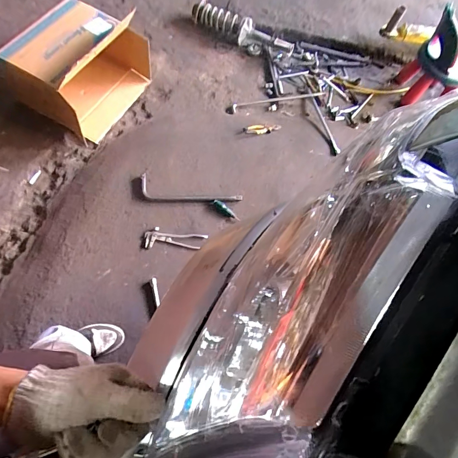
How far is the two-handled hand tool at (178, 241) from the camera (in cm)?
140.2
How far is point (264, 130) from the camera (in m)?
1.744
